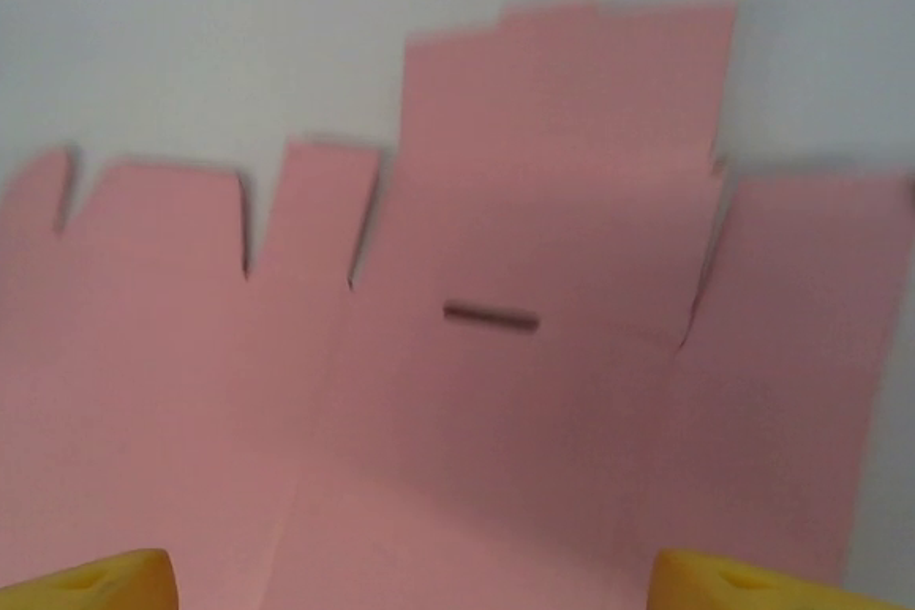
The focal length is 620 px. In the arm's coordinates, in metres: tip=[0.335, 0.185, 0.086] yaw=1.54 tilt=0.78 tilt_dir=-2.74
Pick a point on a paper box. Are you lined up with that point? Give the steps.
Paper box: pixel (455, 435)
Spot straight below the gripper: (527, 538)
Offset right in the picture ≈ -0.019 m
Offset up in the picture ≈ 0.027 m
Picture right, in the arm's axes = (cos(yaw), sin(yaw)) = (cos(1.54), sin(1.54)) = (0.031, 1.000)
Picture up, in the arm's axes = (-sin(yaw), cos(yaw)) = (-1.000, 0.031)
Move = offset right · picture right + offset up · picture up = -0.019 · (0.031, 1.000) + 0.027 · (-1.000, 0.031) = (-0.028, -0.018) m
Target = tip + move = (0.335, 0.185) + (-0.028, -0.018) = (0.307, 0.167) m
Distance to move = √((-0.028)² + (-0.018)²) = 0.033 m
Lined up (within 0.02 m)? 0.033 ≥ 0.02, so no
